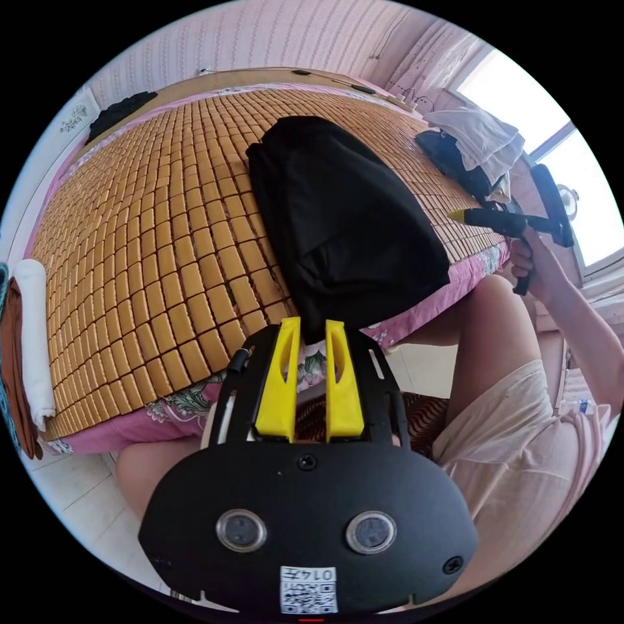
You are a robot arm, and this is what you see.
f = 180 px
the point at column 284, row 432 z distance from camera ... 0.059 m
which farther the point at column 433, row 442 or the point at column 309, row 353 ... The point at column 433, row 442
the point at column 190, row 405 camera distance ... 0.173 m
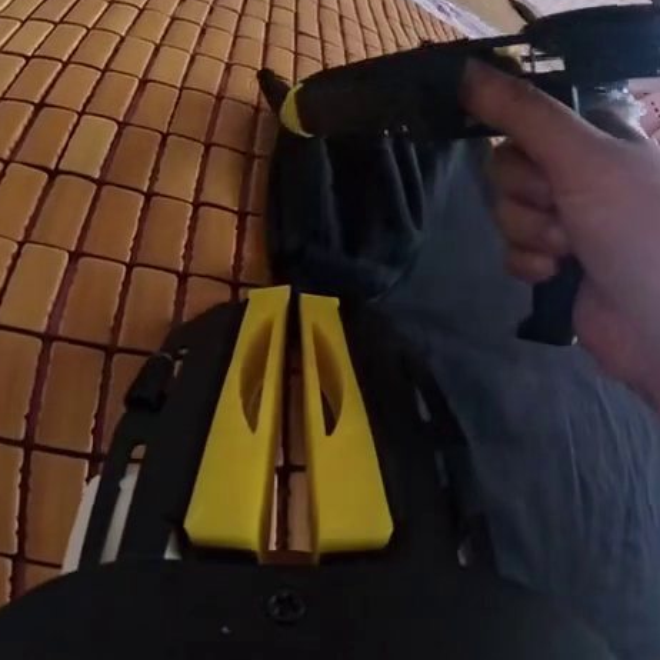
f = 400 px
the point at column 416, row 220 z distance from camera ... 0.263 m
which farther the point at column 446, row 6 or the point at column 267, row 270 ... The point at column 446, row 6
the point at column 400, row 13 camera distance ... 0.470 m
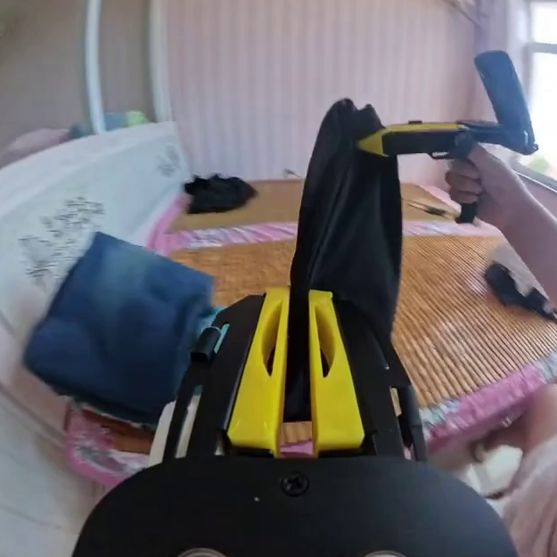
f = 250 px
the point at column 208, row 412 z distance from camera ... 0.066 m
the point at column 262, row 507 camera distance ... 0.040 m
